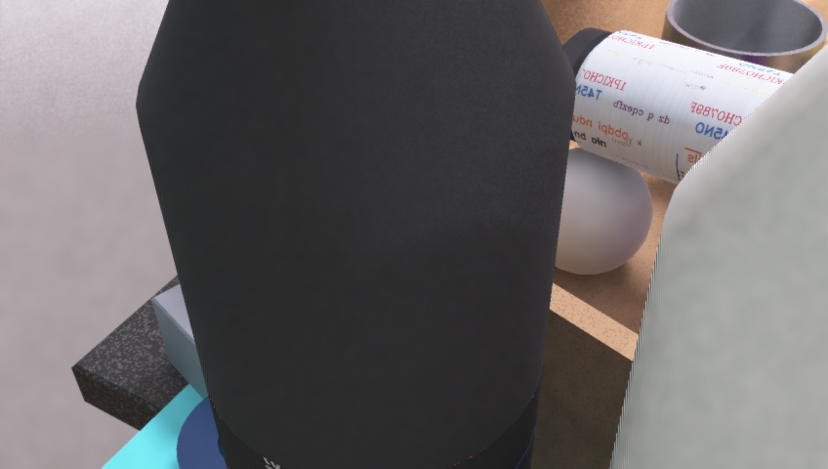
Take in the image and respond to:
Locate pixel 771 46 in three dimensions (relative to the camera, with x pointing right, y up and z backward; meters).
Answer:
(0.220, 0.116, -0.535)

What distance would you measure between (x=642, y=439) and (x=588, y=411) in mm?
150

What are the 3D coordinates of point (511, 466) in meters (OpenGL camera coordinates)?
(0.024, -0.058, -0.217)

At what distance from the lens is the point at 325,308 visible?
0.158 meters

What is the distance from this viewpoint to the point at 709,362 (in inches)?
4.72

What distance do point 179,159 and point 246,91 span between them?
0.065ft

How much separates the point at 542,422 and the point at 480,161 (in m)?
0.192

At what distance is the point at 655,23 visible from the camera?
1.980ft

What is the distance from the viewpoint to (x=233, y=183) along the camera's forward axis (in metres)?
0.146

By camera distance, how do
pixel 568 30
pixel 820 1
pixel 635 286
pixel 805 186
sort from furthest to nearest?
1. pixel 820 1
2. pixel 568 30
3. pixel 635 286
4. pixel 805 186

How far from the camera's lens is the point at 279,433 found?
0.188 meters

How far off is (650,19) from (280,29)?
0.505 meters

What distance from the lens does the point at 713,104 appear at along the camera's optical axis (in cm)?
36.5

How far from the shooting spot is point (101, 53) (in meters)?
0.729

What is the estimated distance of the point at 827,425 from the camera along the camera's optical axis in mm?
106

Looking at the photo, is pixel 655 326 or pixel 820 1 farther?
pixel 820 1

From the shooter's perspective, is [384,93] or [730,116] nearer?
[384,93]

